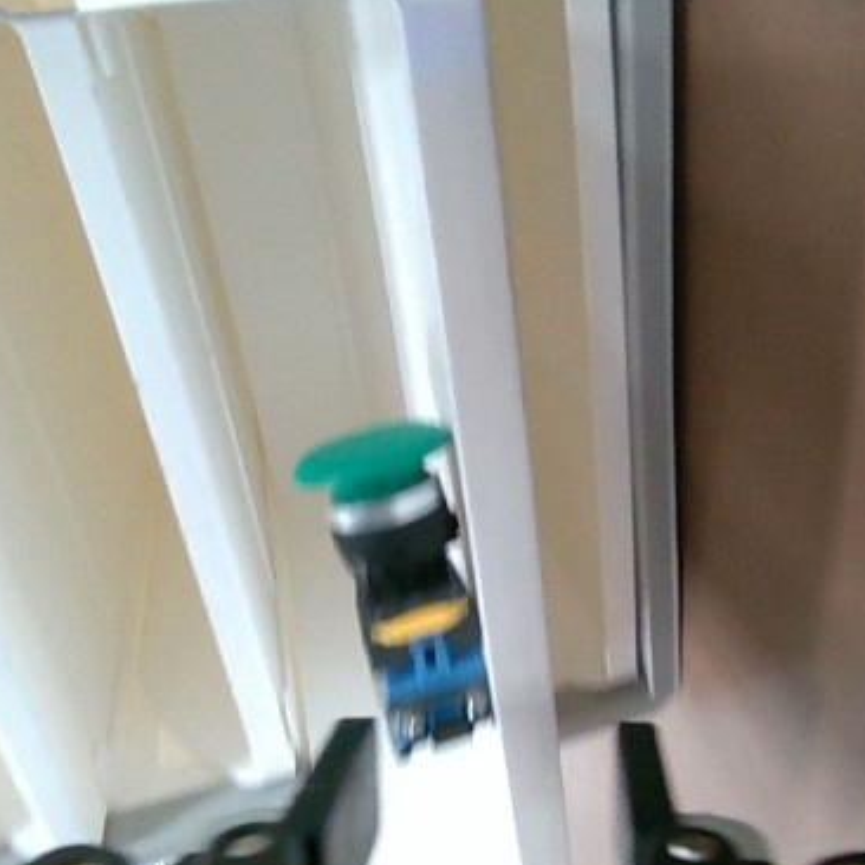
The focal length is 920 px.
[request] How far is the green-capped button beyond where the jaws currently end, along the gripper axis? Tell me briefly.
[reply] 0.025m in the pointing direction.
[request] wrist camera: gripper needs up or down to point at the green-capped button? Tell me briefly.
[reply] In the picture, up.
[request] How far does the green-capped button sit to either side of the jaws? Answer in a sentence.
[reply] It comes to 0.026m left.
